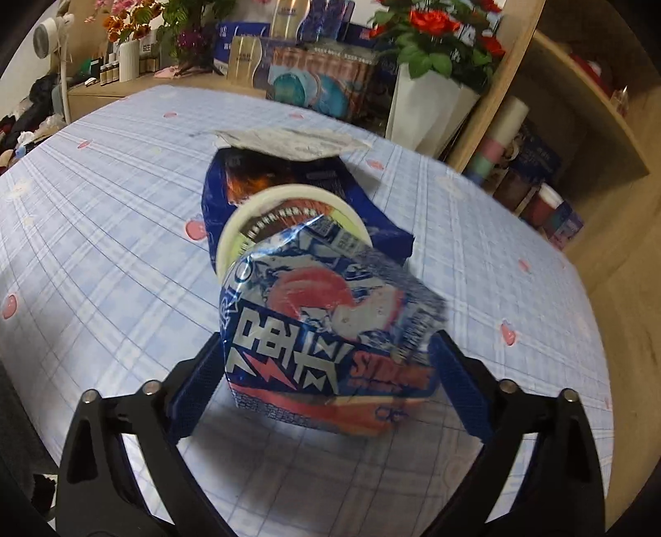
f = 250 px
Would you say the point at x=223, y=397 or the point at x=443, y=253 is farther from the camera?
Answer:
The point at x=443, y=253
What distance is the point at x=395, y=343 from the camera at (mm)?
Answer:
118mm
what is distance between the point at x=330, y=333 and the point at x=266, y=434
I need it in mm.
Answer:
68mm
Is the separation between the point at x=270, y=201 and the camera under 260mm? Answer yes or no.
Answer:
Yes
Compute the depth of the point at x=245, y=393 in camera coordinates. I need it in mm.
Answer:
92mm
What is the depth value of the point at x=266, y=434 (mm)?
Answer:
108mm
What distance separates the point at x=330, y=333 from the camera (mm)?
Answer:
108mm
